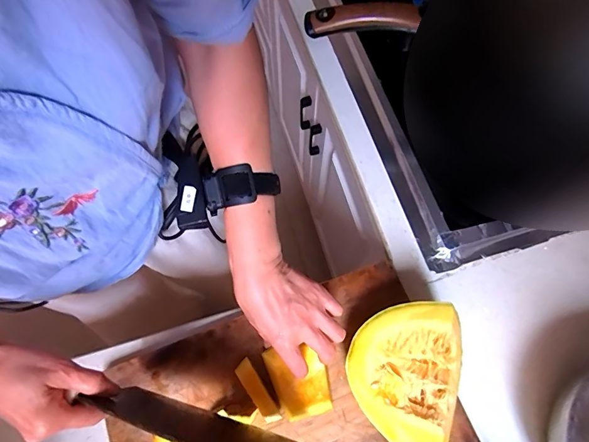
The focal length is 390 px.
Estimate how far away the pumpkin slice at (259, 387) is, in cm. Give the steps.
Endpoints: (239, 363), (275, 421)
Actual size ≈ 7.6 cm
Apparent size = √((275 - 239)² + (421 - 363)²) = 68 px
Distance from the camera = focal length · actual size / apparent size = 390 · 7.6 / 68 = 43.6 cm
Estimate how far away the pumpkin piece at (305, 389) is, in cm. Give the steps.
Endpoints: (270, 347), (298, 420)
Actual size ≈ 8.5 cm
Apparent size = √((298 - 270)² + (420 - 347)²) = 78 px
Distance from the camera = focal length · actual size / apparent size = 390 · 8.5 / 78 = 42.5 cm
